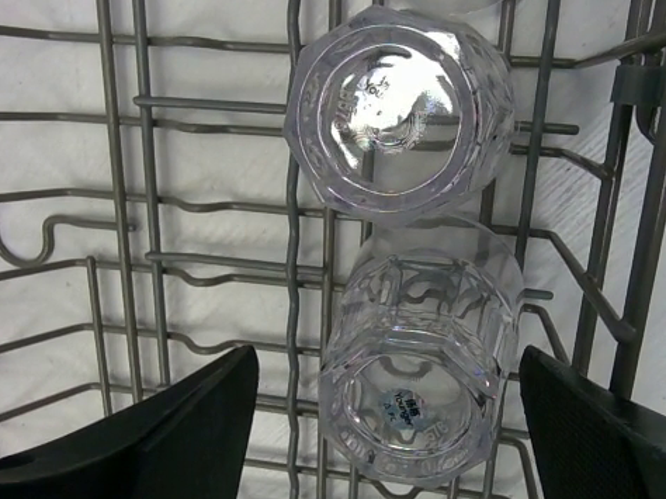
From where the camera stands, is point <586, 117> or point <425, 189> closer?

point <425, 189>

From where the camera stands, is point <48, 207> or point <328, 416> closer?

point <328, 416>

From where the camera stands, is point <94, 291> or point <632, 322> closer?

point <632, 322>

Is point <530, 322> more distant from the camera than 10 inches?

no

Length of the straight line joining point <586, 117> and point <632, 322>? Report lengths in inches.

3.9 inches

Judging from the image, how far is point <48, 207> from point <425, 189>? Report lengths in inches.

7.0 inches

